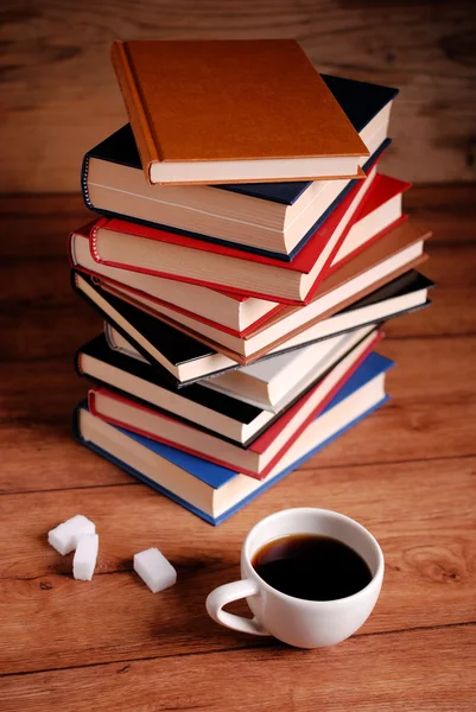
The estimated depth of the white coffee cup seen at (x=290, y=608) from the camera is 84.0 centimetres.
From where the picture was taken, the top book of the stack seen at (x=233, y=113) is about 94.5 centimetres away.
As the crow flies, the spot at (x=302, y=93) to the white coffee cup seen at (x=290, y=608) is 35.7 centimetres.
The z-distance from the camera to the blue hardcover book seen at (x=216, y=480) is 96.9 centimetres.
